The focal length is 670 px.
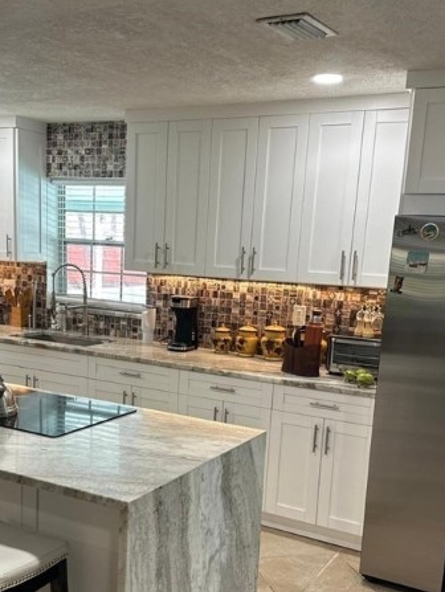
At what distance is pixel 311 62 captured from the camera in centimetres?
315

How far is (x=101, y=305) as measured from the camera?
17.2ft

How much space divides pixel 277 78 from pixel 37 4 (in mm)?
1369

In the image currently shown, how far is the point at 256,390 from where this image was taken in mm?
3873

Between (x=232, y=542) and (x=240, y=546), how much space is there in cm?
7

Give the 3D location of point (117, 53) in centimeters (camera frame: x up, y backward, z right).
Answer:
(107, -310, -47)

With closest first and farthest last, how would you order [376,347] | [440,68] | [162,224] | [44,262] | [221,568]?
[221,568]
[440,68]
[376,347]
[162,224]
[44,262]

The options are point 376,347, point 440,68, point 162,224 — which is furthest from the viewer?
point 162,224

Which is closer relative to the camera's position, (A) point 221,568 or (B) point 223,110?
(A) point 221,568

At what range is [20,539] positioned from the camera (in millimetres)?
2058

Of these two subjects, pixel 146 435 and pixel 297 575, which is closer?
pixel 146 435

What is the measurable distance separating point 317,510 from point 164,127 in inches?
102

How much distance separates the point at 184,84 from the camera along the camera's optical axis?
369cm

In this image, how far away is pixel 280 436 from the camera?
12.5ft

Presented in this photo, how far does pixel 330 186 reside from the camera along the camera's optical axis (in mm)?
4004

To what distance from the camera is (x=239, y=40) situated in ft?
9.29

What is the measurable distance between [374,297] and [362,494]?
4.07 ft

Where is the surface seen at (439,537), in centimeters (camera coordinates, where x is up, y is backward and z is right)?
(-118, -322, 106)

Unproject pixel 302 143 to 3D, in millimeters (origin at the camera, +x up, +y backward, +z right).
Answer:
(878, -4065, 463)

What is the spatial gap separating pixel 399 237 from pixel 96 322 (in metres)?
2.72

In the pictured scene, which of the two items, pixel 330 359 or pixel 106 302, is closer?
pixel 330 359

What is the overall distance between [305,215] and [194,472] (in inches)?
89.7

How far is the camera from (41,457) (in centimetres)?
211
